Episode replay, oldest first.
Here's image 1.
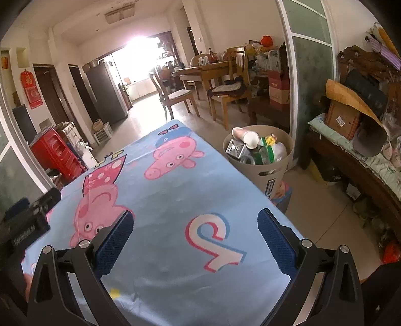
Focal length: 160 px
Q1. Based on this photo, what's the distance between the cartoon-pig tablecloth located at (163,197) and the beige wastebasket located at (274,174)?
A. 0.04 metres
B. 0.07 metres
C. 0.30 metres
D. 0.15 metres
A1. C

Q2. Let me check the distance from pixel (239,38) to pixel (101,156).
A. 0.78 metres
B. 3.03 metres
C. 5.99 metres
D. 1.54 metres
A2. B

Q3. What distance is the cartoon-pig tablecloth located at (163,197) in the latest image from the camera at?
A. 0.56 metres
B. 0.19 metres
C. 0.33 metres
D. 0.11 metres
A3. C

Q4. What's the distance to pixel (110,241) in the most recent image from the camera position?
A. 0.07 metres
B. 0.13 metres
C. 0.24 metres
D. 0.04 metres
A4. A

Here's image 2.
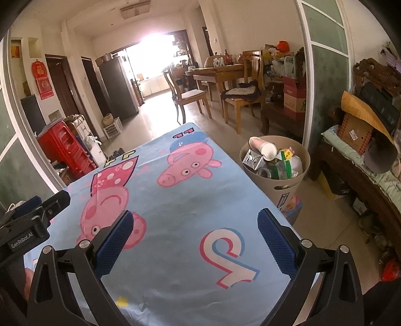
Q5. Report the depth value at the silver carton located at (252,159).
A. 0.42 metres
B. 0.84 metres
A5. A

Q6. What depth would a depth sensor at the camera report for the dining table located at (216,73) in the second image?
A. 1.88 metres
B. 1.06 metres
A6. A

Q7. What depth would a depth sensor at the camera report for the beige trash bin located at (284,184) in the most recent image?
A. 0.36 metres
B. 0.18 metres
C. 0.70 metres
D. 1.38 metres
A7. A

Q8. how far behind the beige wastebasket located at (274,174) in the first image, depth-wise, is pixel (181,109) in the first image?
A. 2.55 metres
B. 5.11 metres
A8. A

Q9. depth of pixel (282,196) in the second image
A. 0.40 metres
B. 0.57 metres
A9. A

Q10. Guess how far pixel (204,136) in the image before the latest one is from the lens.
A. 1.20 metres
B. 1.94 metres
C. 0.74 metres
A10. B

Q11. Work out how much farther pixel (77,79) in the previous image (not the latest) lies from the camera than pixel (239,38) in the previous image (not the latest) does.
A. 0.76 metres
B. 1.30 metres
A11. A

